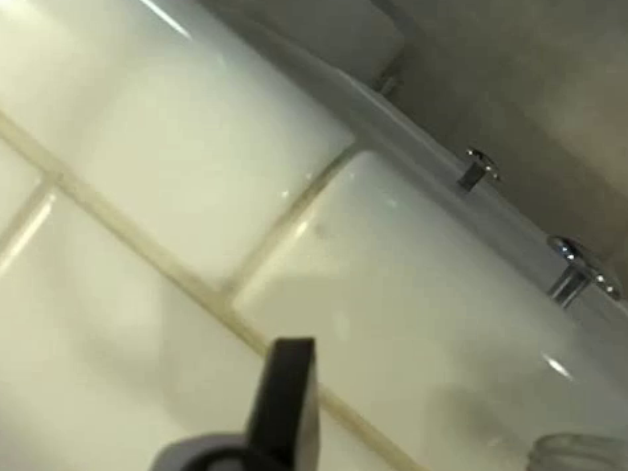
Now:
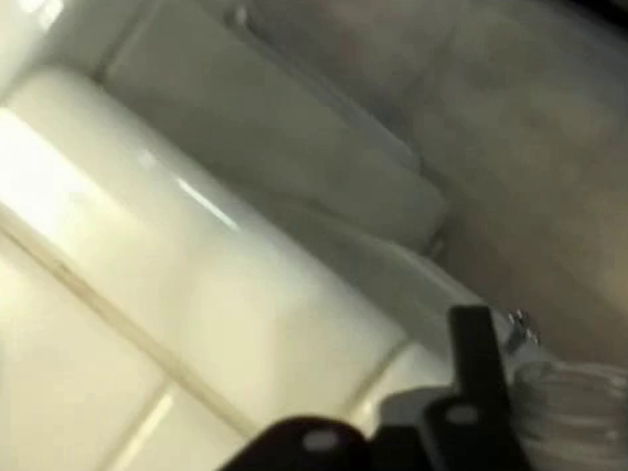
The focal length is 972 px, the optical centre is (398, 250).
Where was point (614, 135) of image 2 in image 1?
out of view
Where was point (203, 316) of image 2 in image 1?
[87, 105]
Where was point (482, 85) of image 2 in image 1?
out of view
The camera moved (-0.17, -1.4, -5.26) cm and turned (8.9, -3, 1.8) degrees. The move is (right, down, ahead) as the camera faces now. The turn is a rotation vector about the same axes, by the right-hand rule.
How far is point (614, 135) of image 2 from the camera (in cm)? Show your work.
Match in image 1: out of view, so can't triangulate
Estimated depth ≈ 117.2 cm
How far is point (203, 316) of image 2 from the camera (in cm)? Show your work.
Match in image 1: (87, 105)
Lens distortion: small
Corrected for the turn = (87, 105) rotated by (-8.9, 3, -1.8) degrees = (143, 267)
Parallax in x = 143 − 203 = -60 px
Pixels from centre = 143 − 398 = -255 px
Depth = (focal length × move right − pixels from centre × move ahead) ÷ parallax = (972 × (-0.17) − (-255) × (-5.26)) ÷ (-60) = (-165.24 − 1341.3) ÷ (-60) = -1506.54 ÷ (-60) = 25.1 cm
